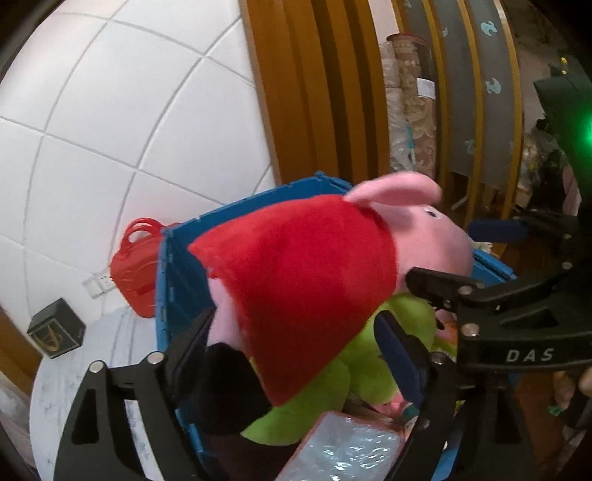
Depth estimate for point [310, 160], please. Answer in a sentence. The depth of point [310, 160] is 70.6 centimeters.
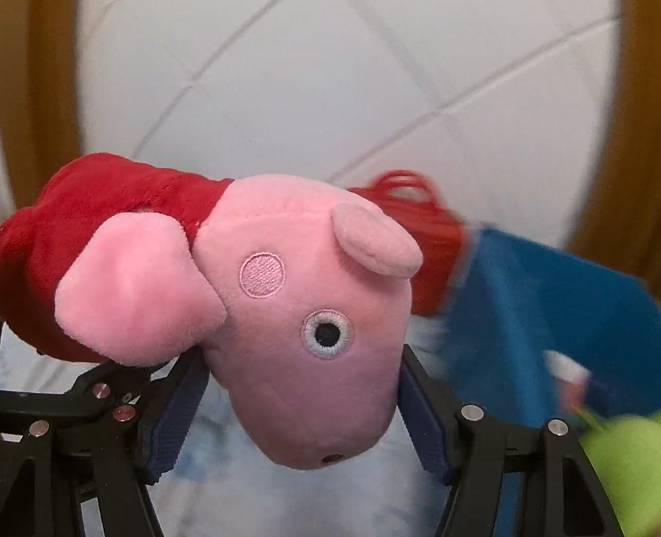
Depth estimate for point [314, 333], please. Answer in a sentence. The depth of point [314, 333] is 8.7 centimeters.
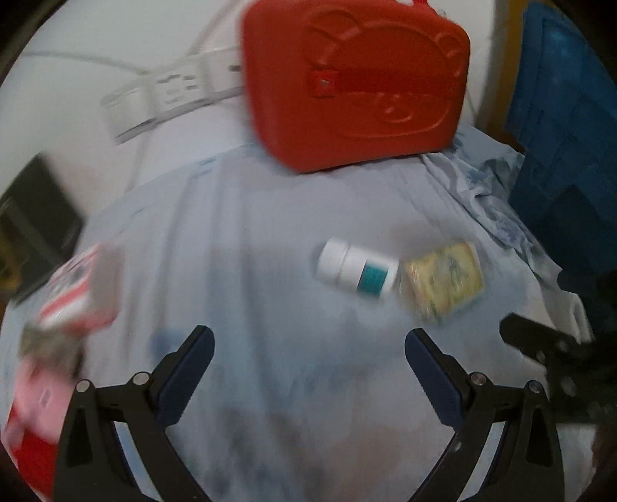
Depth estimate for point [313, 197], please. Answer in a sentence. The depth of point [313, 197] is 27.6 centimeters.
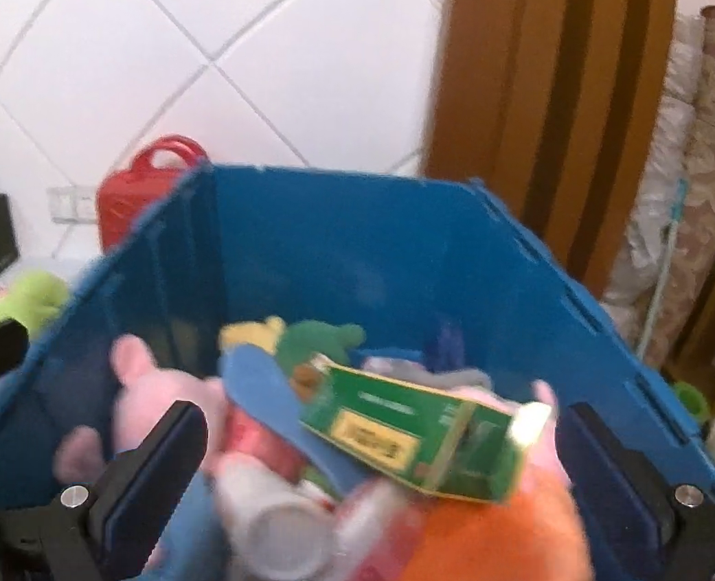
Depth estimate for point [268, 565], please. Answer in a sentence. The depth of point [268, 565] is 17.9 centimeters.
